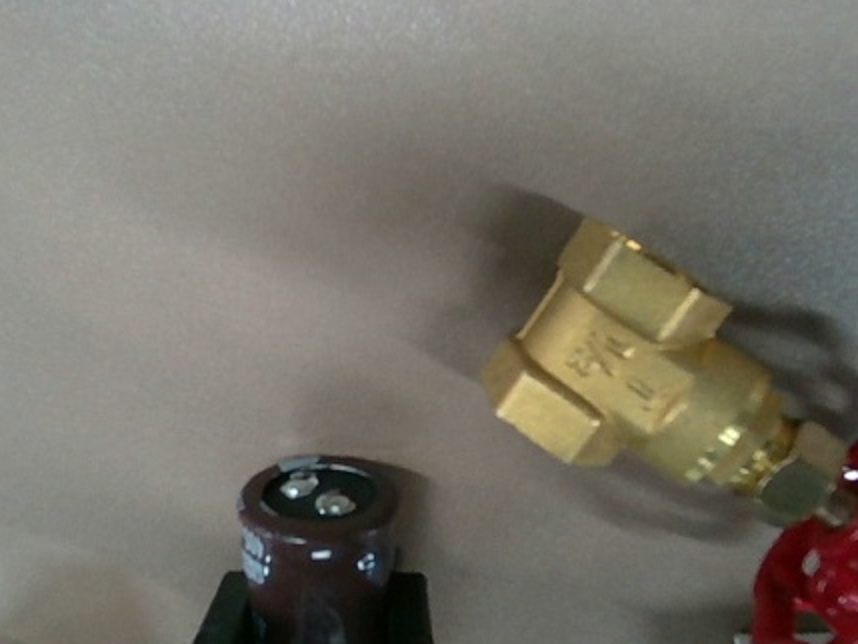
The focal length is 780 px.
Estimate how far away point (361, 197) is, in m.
0.139
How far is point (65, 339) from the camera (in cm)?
15.6
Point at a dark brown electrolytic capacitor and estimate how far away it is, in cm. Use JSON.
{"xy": [319, 555], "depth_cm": 13.2}
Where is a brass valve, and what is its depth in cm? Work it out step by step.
Position in the image: (635, 389)
Edges: (537, 308), (823, 502)
Size in the image = sqrt((823 - 537)**2 + (502 - 308)**2) = 346 px
Physical size ~ 5.2 cm
Depth = focal length * physical size / size in the image = 780 * 5.2 / 346 = 11.7 cm
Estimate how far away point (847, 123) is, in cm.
12.5
